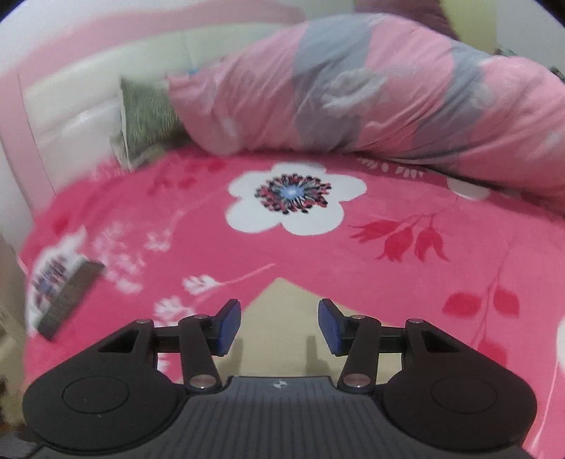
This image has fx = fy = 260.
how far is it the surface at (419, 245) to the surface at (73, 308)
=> 50.0 cm.
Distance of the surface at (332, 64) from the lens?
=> 36.3 cm.
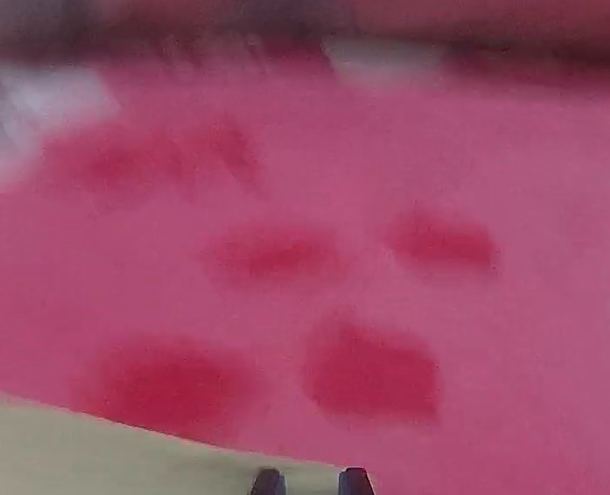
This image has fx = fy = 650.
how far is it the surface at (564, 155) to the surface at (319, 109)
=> 16.5 cm.
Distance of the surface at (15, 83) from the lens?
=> 52.6 cm.
